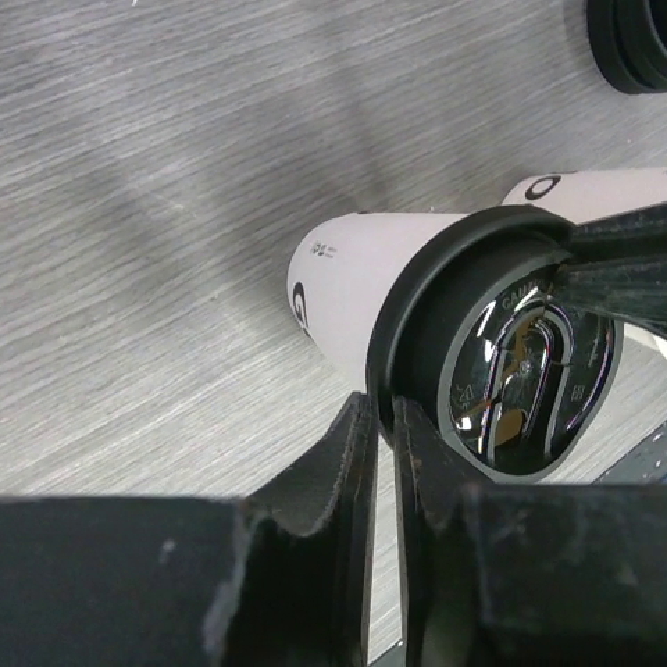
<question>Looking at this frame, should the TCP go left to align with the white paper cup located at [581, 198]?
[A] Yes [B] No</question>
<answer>B</answer>
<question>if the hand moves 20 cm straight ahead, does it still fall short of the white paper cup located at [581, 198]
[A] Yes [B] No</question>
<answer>B</answer>
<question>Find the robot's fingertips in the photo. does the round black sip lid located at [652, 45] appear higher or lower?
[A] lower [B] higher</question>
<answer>B</answer>
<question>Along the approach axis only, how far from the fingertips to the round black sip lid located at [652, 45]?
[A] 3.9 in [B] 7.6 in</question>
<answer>B</answer>
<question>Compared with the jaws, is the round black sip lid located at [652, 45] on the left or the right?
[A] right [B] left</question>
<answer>A</answer>
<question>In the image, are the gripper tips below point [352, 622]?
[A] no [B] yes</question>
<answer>A</answer>
